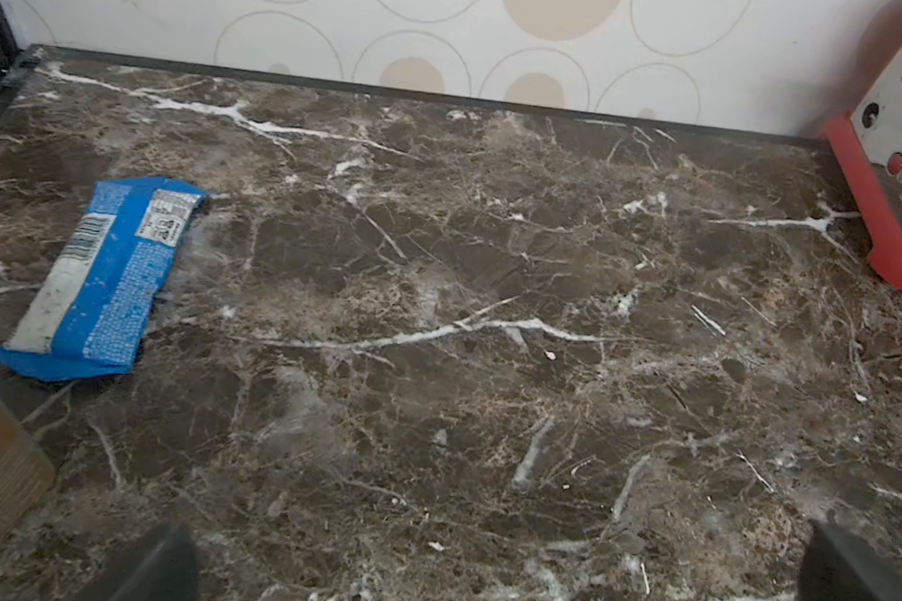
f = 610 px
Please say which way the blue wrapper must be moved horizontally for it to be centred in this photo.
right

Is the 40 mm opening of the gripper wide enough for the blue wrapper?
No

